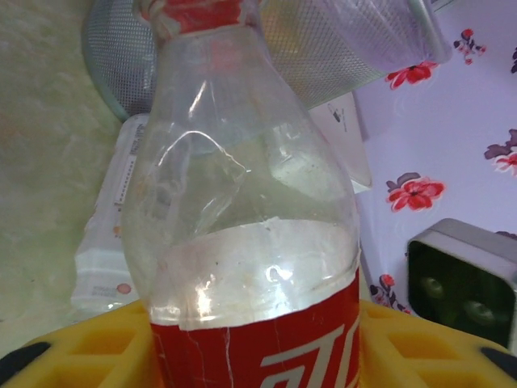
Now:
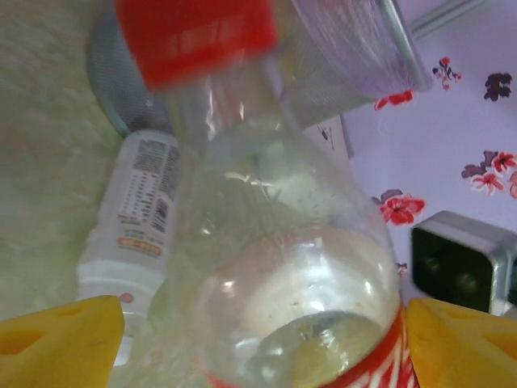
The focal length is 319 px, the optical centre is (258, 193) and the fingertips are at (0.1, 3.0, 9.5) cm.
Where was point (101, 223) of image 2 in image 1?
[98, 211]
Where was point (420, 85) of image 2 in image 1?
[437, 54]
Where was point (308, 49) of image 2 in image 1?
[310, 17]
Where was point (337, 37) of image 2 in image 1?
[342, 2]
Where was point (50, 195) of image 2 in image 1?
[47, 183]
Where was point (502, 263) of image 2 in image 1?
out of view
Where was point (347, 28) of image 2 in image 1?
out of view
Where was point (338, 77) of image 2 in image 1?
[344, 48]
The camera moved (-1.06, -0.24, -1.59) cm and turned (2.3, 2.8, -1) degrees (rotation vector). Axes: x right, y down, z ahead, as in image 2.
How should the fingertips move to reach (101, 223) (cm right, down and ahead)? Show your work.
Match in image 1: (98, 211)
Lens distortion: small
Without the rotation = (98, 211) rotated by (-2.3, -2.8, 1) degrees = (77, 222)
Shift in x = 77 - 101 = -24 px
Pixels from centre = 77 - 258 = -181 px
Depth = (focal length * move right - pixels from centre * move ahead) / shift = (319 * (-1.06) - (-181) * (-1.59)) / (-24) = (-338.14 - 287.79) / (-24) = -625.93 / (-24) = 26.1 cm
Right of the camera ≈ -13.0 cm
Down from the camera ≈ 2.5 cm
Offset = (right, down, depth) - fingertips = (-13.0, 2.5, 26.1) - (0.1, 3.0, 9.5) = (-13.1, -0.5, 16.6) cm
Would closing now pinch that exact spot? no
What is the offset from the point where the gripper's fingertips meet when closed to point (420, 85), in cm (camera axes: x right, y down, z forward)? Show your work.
Match in image 1: (437, 54)
Lens distortion: small
Without the rotation = (437, 54) rotated by (-2.3, -2.8, 1) degrees = (417, 75)
Shift in y = 75 - 85 = -10 px
Pixels from centre = 75 - 193 = -118 px
Depth = (focal length * move down - pixels from centre * move ahead) / shift = (319 * (-0.24) - (-118) * (-1.59)) / (-10) = (-76.56 - 187.62) / (-10) = -264.18 / (-10) = 26.4 cm
Right of the camera ≈ 13.5 cm
Down from the camera ≈ -9.1 cm
Offset = (right, down, depth) - fingertips = (13.5, -9.1, 26.4) - (0.1, 3.0, 9.5) = (13.4, -12.1, 16.9) cm
Would closing now pinch that exact spot? no
